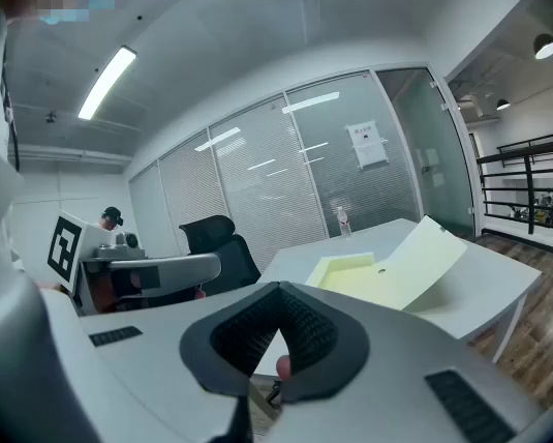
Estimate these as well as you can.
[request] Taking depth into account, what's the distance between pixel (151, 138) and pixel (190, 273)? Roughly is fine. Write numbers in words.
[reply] three hundred ten centimetres
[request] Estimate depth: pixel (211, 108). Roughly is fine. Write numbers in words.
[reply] one hundred seventy centimetres
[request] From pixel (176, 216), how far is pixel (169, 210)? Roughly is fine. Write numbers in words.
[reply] eighteen centimetres
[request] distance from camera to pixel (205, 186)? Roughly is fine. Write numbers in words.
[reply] one hundred eighty-eight centimetres
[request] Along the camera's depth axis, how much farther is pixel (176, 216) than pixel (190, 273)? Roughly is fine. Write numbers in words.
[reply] one hundred ninety-five centimetres
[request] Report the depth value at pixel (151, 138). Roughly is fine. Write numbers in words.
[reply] two hundred two centimetres
